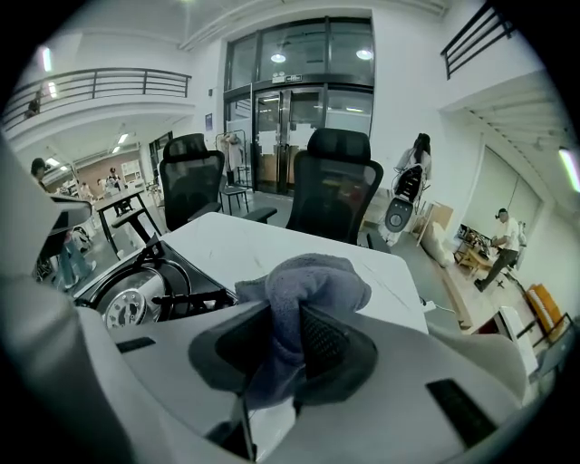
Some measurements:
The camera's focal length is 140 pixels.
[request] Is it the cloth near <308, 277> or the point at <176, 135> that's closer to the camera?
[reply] The cloth near <308, 277>.
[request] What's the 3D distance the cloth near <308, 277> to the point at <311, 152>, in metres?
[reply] 0.82 m.
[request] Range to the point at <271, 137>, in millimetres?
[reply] 2717 mm.
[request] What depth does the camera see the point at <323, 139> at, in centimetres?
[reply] 66 cm.
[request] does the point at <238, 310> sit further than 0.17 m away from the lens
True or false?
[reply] False.
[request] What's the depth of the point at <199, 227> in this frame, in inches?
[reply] 16 in.
